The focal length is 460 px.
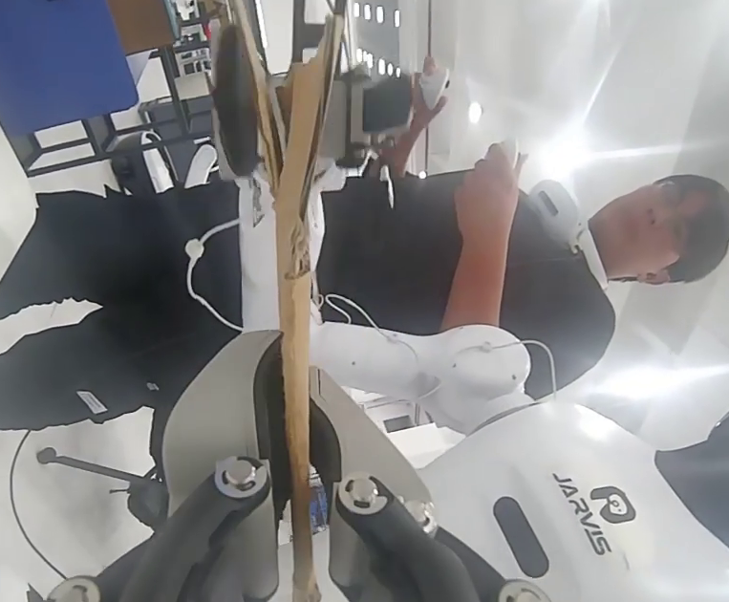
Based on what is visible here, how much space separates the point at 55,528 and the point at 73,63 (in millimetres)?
1502

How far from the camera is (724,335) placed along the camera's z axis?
4556 mm

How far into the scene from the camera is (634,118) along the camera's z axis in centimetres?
537.7

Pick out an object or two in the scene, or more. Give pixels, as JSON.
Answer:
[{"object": "carton", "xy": [291, 294]}]

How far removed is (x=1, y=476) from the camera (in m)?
1.16

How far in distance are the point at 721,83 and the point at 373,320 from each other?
546.8 centimetres

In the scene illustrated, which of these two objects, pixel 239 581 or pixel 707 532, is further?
pixel 707 532

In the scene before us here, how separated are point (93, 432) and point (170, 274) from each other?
4.734 ft

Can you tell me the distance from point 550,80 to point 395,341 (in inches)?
246.42

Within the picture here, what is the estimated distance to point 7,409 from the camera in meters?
0.79

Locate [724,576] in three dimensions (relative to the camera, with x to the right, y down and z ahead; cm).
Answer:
(30.6, 22.8, 37.4)

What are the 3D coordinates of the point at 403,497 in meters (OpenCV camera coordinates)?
(0.008, 0.040, 0.091)

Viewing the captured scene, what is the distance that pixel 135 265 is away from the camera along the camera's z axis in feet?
2.70

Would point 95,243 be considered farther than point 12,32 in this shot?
Yes

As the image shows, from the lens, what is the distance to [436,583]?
0.07 meters

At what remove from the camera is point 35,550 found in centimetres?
118.6

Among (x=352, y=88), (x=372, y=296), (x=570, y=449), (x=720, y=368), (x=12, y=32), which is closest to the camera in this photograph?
(x=352, y=88)

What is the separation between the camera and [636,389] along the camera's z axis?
5.19 metres
